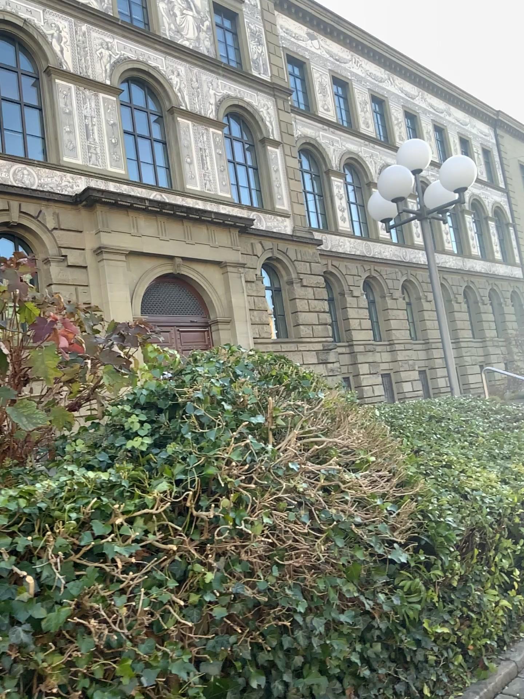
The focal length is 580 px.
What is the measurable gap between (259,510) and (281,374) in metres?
1.02

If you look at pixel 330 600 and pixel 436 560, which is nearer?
pixel 330 600

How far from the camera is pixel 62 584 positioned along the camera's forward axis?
1.88 metres

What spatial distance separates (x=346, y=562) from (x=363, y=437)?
2.41ft

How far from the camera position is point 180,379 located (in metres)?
2.95

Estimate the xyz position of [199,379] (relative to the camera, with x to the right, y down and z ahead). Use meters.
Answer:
(-0.31, 0.19, 2.88)

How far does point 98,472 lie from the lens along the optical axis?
228 centimetres

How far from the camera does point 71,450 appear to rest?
2.59m

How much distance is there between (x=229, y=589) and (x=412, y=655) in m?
1.27

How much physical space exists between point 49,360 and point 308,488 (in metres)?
1.39

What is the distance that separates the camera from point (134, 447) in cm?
253

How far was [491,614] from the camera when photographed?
3252 millimetres

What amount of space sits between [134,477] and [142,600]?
55 cm

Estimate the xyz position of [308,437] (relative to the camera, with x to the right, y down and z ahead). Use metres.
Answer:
(0.25, 0.49, 3.00)

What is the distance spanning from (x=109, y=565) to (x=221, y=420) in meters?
0.87

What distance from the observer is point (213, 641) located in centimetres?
214

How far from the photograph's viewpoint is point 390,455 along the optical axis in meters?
3.30

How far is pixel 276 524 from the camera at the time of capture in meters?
2.48

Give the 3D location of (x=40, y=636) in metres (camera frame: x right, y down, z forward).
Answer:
(-0.67, 0.89, 1.76)
